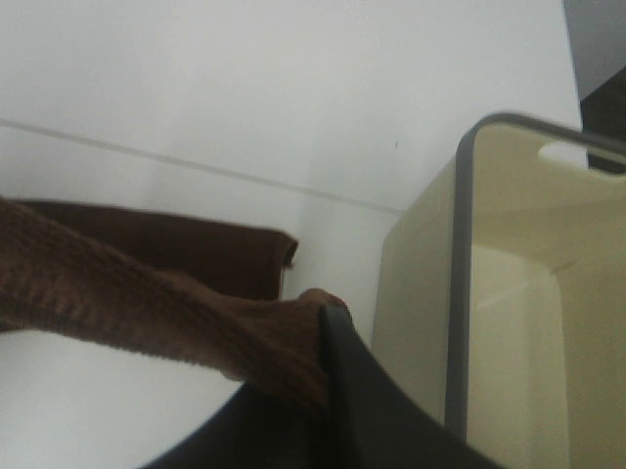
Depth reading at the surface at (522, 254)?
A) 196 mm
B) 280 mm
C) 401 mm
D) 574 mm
D)
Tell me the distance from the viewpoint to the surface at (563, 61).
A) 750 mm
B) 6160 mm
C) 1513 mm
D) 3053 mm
A)
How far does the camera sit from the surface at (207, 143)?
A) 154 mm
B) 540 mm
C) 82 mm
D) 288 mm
B)
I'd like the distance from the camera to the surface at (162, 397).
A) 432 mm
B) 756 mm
A)
